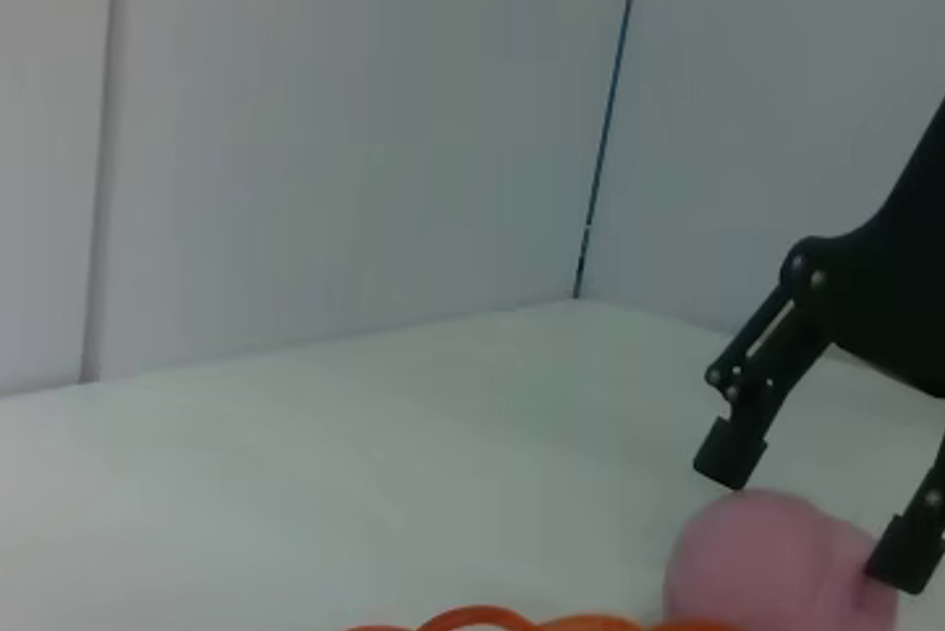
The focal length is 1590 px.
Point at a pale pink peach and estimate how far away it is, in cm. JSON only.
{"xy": [763, 579], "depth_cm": 44.5}
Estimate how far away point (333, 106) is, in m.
0.699
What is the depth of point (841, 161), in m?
0.885
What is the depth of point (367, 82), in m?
0.714
